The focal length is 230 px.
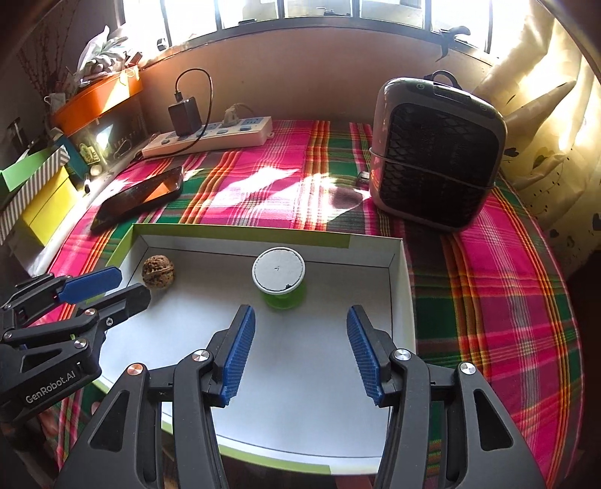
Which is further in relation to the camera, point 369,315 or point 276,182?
point 276,182

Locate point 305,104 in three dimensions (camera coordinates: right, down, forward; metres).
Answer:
(0.014, -0.299, 0.401)

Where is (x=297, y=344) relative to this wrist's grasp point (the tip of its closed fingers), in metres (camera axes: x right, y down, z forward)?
(-0.002, 0.025, 0.016)

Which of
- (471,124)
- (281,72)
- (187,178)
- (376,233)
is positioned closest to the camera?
(471,124)

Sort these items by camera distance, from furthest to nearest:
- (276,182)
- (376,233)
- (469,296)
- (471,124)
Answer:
1. (276,182)
2. (376,233)
3. (469,296)
4. (471,124)

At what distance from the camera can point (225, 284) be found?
177mm

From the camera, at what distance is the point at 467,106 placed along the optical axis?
0.109 metres

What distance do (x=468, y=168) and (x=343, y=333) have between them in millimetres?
159

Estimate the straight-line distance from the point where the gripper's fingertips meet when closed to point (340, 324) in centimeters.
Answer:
3.8

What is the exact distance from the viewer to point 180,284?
0.179 metres

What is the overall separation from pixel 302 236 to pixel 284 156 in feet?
0.609

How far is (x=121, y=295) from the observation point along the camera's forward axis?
0.351 feet

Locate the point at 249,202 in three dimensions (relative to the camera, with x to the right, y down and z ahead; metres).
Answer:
(-0.053, -0.054, 0.242)

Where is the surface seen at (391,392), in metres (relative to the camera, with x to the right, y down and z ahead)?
(0.031, 0.047, 0.063)

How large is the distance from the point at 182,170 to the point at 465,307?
0.368 meters

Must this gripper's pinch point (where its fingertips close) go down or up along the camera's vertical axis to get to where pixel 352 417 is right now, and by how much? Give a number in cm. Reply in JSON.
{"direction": "down", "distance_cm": 6.4}

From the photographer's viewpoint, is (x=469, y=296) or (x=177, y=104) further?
(x=177, y=104)

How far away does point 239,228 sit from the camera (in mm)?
167

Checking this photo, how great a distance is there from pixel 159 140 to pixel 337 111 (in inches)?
14.23

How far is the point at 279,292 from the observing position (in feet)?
0.446

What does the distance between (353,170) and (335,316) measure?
0.191m

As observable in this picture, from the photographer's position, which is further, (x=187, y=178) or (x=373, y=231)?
(x=187, y=178)

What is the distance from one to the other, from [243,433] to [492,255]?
0.268m

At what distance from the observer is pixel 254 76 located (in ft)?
1.207

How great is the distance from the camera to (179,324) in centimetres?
15.6

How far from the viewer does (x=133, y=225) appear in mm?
183

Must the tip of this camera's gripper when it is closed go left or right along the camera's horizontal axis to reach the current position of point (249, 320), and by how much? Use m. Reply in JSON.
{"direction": "left", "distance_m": 0.025}
